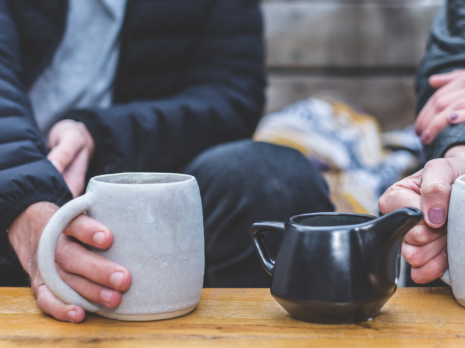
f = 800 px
camera-to-grey ceramic mug at column 139, row 243 distance: 58.6 centimetres.
the grey ceramic mug at column 139, row 243 est. width: 11.8 centimetres.
far object the yellow and white patterned blanket at column 344, row 150 vs the black milk jug at column 335, row 264: The yellow and white patterned blanket.
the black milk jug at column 335, row 264 overall length: 11.6 centimetres.
